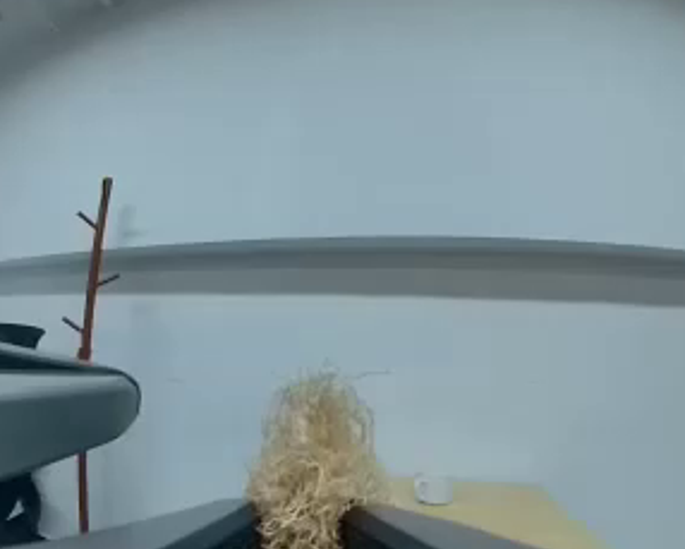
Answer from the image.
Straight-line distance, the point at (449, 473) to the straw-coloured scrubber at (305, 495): one hundred sixteen centimetres.
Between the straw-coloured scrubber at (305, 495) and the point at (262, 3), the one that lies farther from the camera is the point at (262, 3).
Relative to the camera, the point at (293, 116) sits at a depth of one hundred twenty-four centimetres.
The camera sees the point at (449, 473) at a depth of one hundred two centimetres.
